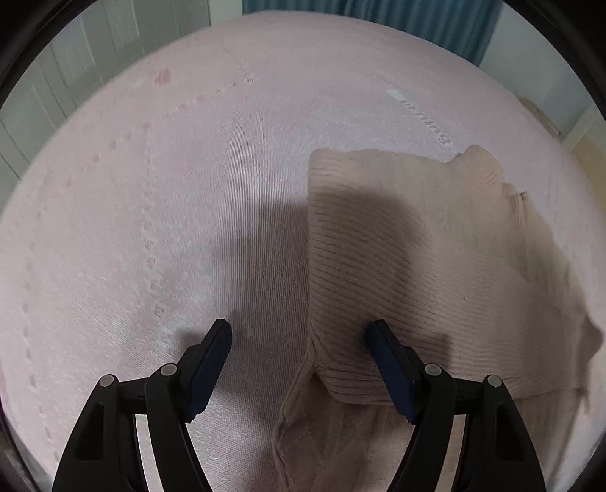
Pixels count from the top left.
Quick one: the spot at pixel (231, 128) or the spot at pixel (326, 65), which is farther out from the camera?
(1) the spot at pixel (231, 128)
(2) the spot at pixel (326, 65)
2
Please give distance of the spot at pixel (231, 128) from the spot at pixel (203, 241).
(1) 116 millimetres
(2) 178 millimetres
1
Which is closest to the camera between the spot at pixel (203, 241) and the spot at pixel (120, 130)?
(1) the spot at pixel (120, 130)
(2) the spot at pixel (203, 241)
2
